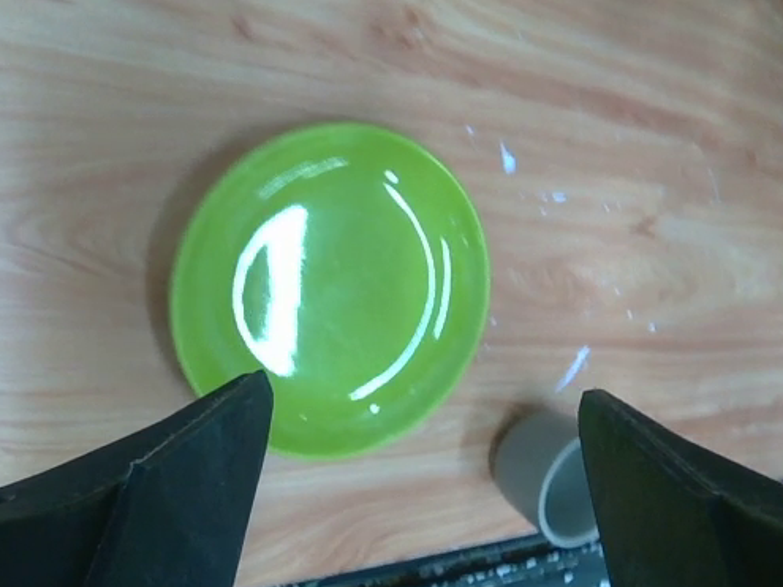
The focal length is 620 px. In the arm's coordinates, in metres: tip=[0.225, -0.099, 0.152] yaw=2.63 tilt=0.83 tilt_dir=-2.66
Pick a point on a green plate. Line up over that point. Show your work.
Green plate: at (331, 263)
Spot straight below the gripper: (262, 298)
Offset right in the picture ≈ 0.031 m
Offset up in the picture ≈ 0.014 m
Picture right, in the arm's axes = (cos(yaw), sin(yaw)) = (cos(2.63), sin(2.63)) = (-0.872, 0.490)
Picture up, in the arm's axes = (-sin(yaw), cos(yaw)) = (-0.490, -0.872)
Move = offset right × picture right + offset up × picture up = 0.031 × (-0.872, 0.490) + 0.014 × (-0.490, -0.872) = (-0.034, 0.003) m
New position = tip + move = (0.225, -0.099) + (-0.034, 0.003) = (0.191, -0.096) m
Length of the move = √((-0.034)² + 0.003²) = 0.034 m
Lined up before moving (within 0.02 m)? 0.034 ≥ 0.02, so no
